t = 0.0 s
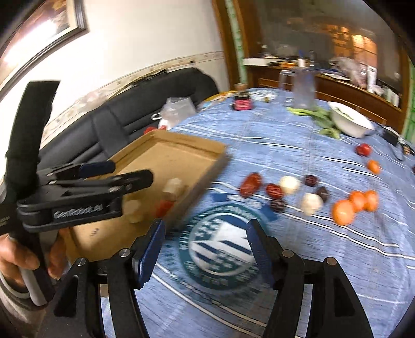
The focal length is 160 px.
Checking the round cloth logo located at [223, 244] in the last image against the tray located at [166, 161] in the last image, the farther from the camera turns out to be the tray.
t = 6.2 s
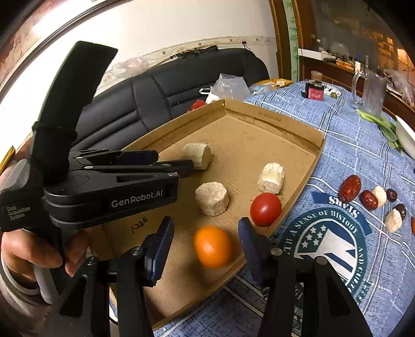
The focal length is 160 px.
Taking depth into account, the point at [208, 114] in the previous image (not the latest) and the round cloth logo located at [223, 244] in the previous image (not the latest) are 37.2 cm apart.
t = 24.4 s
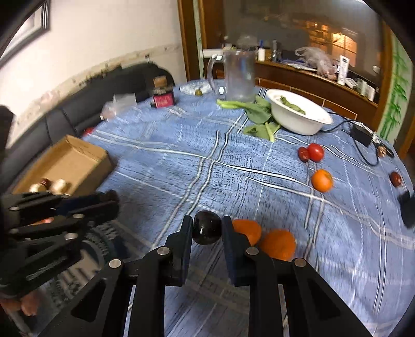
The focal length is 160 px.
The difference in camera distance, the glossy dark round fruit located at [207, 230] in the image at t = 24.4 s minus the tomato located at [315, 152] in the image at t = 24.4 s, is -10.0 cm.
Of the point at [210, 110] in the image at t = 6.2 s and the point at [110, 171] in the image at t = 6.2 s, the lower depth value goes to the point at [110, 171] in the image at t = 6.2 s.
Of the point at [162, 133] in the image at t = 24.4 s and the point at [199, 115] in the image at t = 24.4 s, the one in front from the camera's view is the point at [162, 133] in the image at t = 24.4 s.
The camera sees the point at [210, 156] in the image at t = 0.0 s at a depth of 30.3 cm.
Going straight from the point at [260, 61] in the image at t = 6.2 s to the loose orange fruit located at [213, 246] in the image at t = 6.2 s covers 143.6 cm.
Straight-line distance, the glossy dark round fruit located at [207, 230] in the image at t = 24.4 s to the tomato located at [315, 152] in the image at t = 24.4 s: 22.0 cm.
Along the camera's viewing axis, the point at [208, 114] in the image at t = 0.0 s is 44.0 cm out.
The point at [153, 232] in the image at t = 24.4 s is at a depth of 16.4 cm.
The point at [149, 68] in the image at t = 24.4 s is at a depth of 98.5 cm.
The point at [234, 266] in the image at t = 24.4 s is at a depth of 7.0 cm.
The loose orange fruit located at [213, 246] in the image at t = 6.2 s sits 11.1 cm from the camera.
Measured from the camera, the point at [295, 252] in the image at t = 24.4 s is 12.9 cm away.
